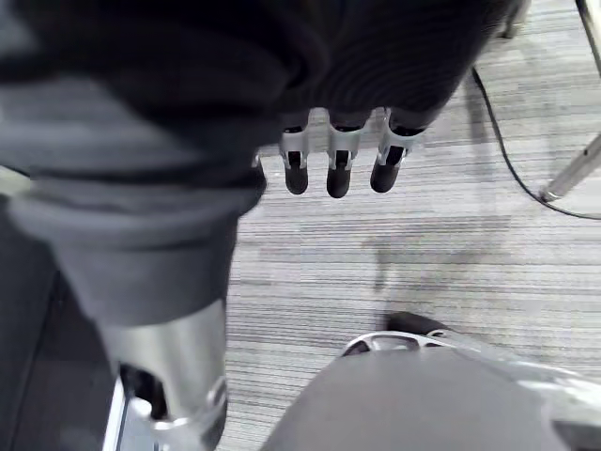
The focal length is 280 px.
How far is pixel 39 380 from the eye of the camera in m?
0.536

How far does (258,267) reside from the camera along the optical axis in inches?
24.32

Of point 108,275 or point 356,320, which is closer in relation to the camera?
point 108,275

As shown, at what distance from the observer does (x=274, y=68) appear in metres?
0.055

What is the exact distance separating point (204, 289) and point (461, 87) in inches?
28.95

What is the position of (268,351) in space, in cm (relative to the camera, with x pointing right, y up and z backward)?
(-5.1, -23.5, -57.4)

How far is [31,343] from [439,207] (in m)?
0.856

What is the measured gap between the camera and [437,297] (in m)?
0.530

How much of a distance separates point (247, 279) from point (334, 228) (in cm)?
21.8

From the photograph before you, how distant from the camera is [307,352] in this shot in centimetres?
55.8

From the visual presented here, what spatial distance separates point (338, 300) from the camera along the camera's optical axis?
0.567 m

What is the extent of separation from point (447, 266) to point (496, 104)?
35.6 cm

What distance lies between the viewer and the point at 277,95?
0.063m

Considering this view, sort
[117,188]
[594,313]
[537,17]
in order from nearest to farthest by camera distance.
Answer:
[117,188] → [594,313] → [537,17]

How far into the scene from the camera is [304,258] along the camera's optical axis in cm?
60.0

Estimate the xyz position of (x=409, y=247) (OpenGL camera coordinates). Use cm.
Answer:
(23.0, -2.3, -56.0)

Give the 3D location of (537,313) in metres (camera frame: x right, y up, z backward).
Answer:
(0.424, -0.134, -0.489)

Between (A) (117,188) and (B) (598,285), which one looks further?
(B) (598,285)

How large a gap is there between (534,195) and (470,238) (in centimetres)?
14.3

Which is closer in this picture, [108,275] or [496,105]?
[108,275]

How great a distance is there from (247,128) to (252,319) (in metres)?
0.576

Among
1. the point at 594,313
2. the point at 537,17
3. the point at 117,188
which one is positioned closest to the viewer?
the point at 117,188

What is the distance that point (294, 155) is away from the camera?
17.0cm
